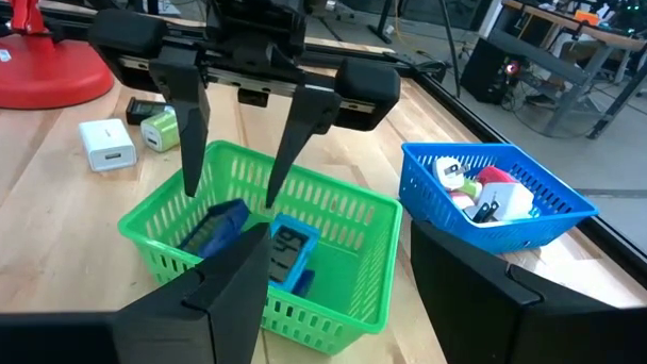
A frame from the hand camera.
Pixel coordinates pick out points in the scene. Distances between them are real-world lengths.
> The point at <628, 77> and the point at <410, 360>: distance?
3.999 m
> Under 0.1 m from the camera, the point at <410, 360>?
No
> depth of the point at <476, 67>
3.327 m
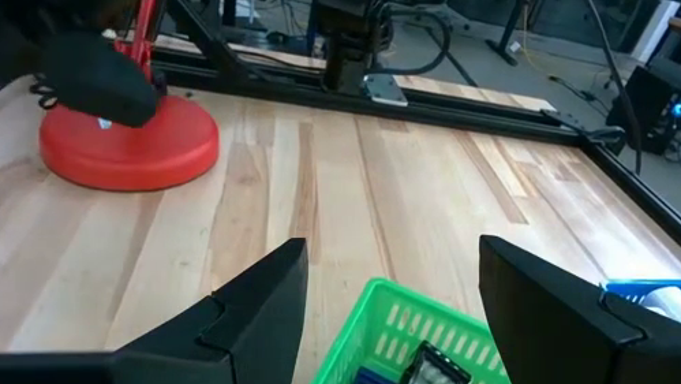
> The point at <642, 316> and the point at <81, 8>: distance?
0.309 m
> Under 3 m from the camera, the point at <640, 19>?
No
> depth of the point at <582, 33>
4.682 m
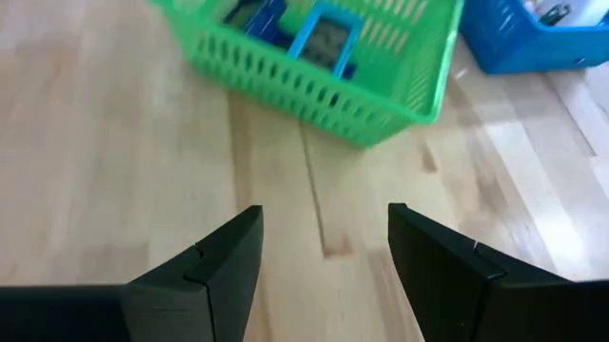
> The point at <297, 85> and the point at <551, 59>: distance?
0.225 m
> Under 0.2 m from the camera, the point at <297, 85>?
Yes
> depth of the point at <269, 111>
0.203 m
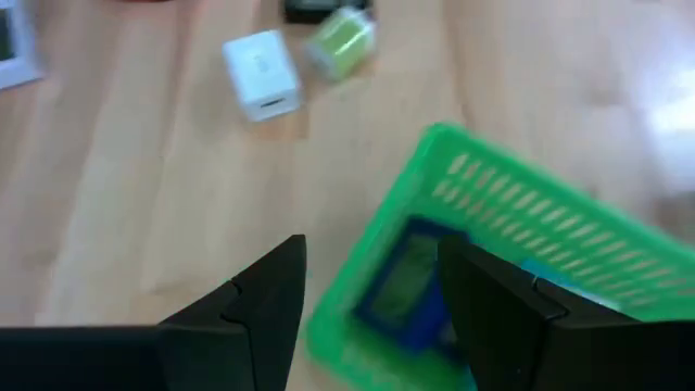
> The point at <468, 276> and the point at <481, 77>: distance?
0.193 m
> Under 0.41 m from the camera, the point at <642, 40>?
Yes
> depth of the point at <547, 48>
0.248 m
